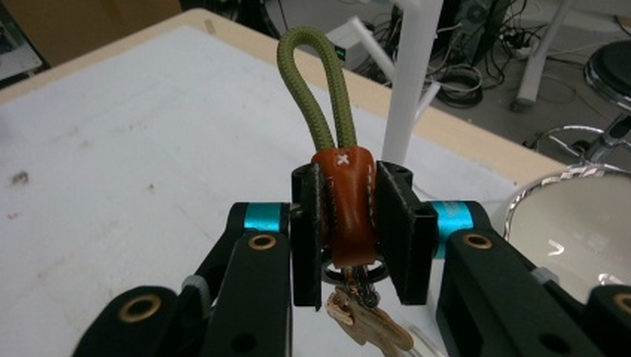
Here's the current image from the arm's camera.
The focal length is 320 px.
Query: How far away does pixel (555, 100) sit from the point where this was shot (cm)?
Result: approximately 139.9 cm
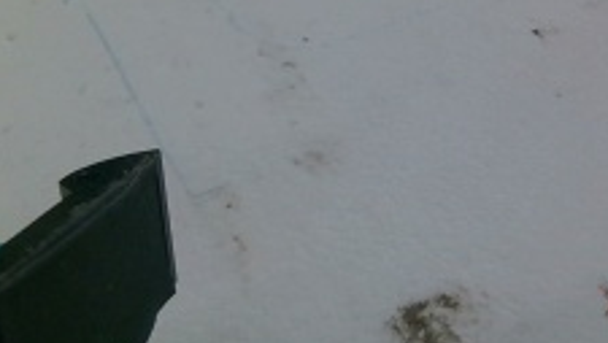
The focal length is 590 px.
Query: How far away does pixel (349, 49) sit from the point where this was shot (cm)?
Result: approximately 25.4 cm
